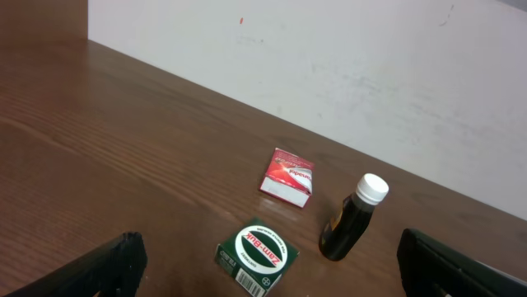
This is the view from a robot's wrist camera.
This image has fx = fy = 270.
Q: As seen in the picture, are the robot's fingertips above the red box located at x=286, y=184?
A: no
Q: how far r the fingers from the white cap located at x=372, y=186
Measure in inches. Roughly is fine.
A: 8 inches
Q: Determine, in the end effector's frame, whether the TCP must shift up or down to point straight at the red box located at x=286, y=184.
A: down
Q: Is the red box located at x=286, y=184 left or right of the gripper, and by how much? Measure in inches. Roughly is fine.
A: right by 1 inch
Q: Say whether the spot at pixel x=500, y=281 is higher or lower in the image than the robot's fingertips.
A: lower
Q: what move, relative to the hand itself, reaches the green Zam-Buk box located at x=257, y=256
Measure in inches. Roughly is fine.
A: left by 0 inches, down by 5 inches, forward by 5 inches
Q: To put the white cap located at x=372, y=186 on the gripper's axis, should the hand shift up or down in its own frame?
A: down
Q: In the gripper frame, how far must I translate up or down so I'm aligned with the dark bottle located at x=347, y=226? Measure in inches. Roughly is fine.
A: down by 5 inches
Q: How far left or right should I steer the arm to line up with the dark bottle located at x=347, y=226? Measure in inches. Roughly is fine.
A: right by 4 inches
